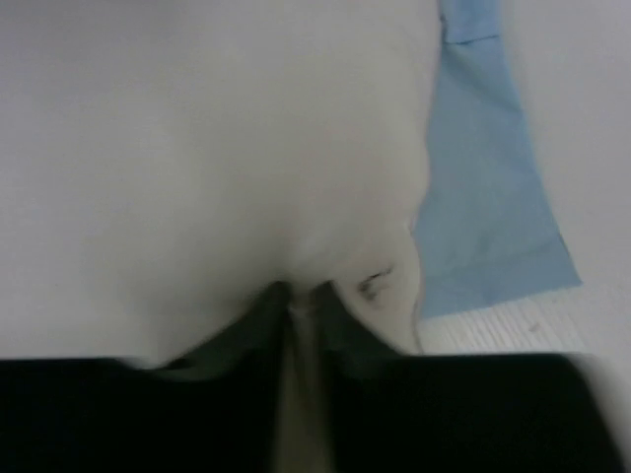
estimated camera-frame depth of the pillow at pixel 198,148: 20.4 cm.
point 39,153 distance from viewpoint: 22.5 cm.
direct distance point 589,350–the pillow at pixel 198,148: 23.1 cm.
